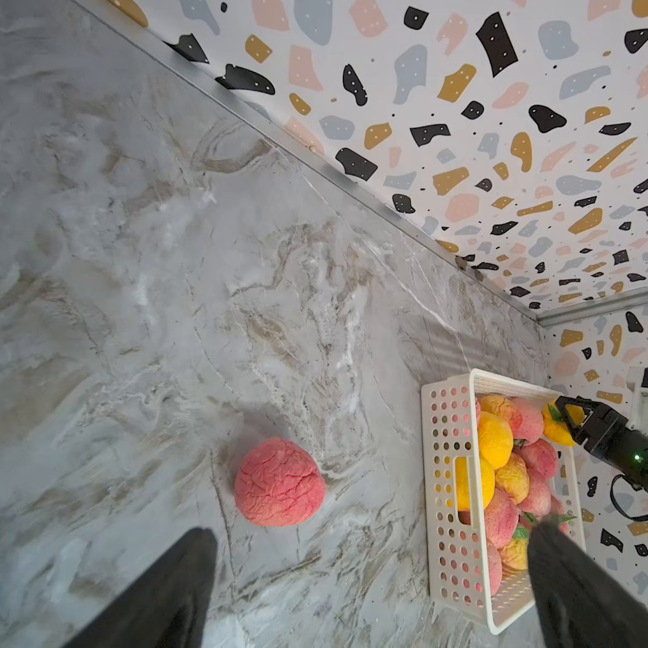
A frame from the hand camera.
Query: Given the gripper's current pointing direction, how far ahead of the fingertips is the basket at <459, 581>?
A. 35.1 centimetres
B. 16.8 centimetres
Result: B
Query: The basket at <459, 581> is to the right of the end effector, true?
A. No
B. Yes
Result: B
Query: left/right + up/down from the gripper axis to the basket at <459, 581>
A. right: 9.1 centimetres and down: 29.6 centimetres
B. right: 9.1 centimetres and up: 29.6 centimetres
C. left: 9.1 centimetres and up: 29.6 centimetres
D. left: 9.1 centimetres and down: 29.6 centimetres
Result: A
